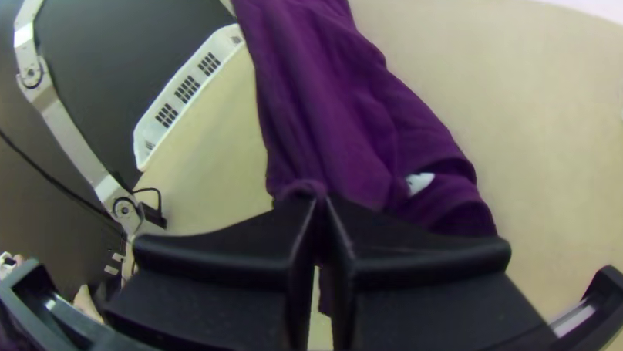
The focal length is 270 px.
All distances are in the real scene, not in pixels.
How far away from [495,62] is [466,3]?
0.16 m

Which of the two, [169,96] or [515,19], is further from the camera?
[169,96]

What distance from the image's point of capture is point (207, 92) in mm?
617

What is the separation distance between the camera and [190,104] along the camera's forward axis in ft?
2.06

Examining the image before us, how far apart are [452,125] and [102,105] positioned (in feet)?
5.31

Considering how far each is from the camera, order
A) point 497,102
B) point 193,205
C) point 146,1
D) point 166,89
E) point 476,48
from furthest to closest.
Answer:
point 146,1, point 166,89, point 193,205, point 476,48, point 497,102

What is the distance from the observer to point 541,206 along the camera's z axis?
0.17 m

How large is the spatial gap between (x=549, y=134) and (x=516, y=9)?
0.23 meters

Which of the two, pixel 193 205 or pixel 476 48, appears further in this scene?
pixel 193 205

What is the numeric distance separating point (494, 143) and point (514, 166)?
0.03 meters

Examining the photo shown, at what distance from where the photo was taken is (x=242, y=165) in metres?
0.41

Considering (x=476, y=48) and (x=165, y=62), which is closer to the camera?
(x=476, y=48)

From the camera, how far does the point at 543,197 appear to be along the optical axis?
0.17 m

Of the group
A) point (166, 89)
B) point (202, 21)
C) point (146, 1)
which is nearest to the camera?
point (166, 89)

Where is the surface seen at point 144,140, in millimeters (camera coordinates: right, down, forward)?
(-616, -102, 831)

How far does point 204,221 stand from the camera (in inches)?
15.47

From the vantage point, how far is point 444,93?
0.28 metres

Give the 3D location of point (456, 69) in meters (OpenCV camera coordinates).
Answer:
(0.183, -0.129, 0.279)

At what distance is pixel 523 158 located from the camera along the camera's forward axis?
0.20m

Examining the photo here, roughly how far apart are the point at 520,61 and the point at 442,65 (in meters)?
0.11

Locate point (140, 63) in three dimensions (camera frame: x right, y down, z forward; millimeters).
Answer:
(-981, -581, 1170)

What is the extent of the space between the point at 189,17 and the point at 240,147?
1.32 metres

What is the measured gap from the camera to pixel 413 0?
0.38m
